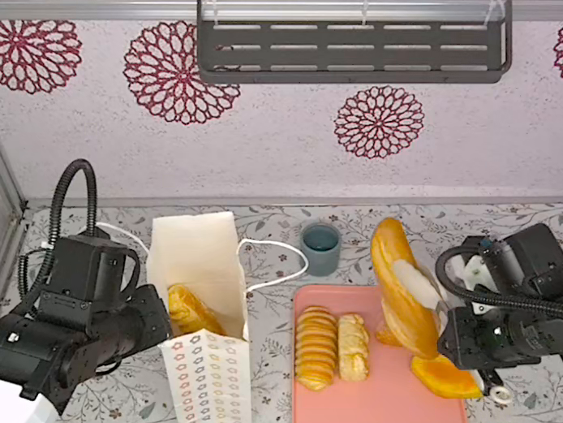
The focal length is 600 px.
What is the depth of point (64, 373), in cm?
49.0
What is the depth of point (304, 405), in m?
0.949
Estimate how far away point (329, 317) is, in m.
1.017
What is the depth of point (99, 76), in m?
1.055
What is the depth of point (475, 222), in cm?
121.4
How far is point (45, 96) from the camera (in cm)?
109.0
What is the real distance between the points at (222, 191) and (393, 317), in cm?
56.6
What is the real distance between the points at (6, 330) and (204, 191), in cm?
80.0
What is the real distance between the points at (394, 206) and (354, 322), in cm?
35.2
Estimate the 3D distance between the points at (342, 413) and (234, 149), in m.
0.551
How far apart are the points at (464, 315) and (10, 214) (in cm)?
99.3
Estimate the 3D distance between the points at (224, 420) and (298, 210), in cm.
49.6
